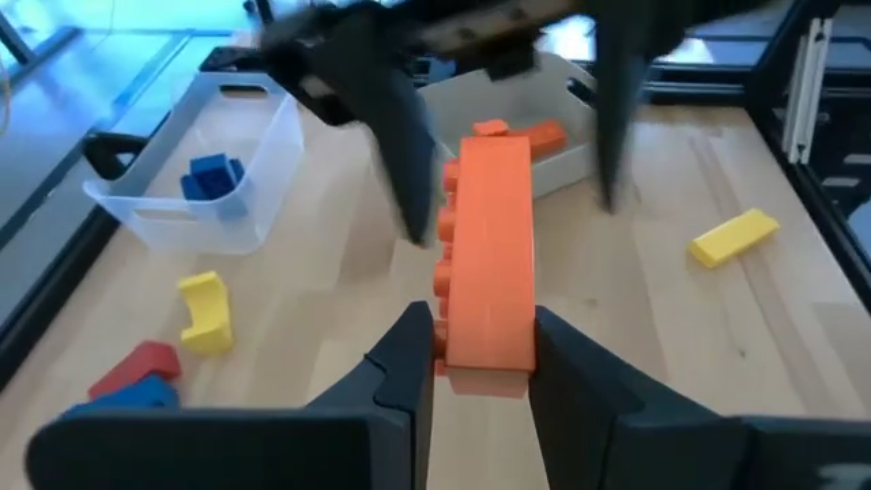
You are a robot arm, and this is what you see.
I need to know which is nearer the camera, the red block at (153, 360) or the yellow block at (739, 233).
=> red block
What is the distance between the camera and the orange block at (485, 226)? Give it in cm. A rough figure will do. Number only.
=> 11
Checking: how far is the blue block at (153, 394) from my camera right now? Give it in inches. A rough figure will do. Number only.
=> 13
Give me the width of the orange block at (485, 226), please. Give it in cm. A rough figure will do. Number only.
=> 2
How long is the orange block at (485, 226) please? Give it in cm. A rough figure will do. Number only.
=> 7
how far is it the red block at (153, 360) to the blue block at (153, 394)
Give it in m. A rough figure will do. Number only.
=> 0.04
